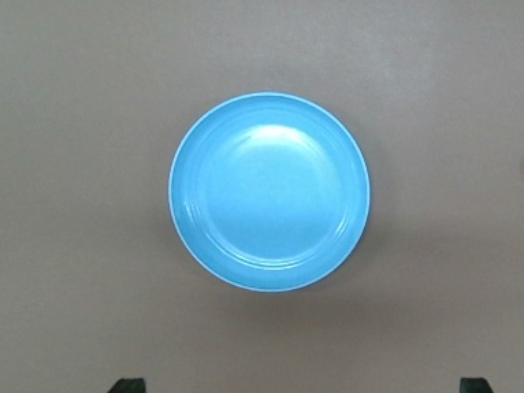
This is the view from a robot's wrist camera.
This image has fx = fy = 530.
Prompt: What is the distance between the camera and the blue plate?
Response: 54 centimetres

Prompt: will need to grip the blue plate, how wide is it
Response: 20 centimetres

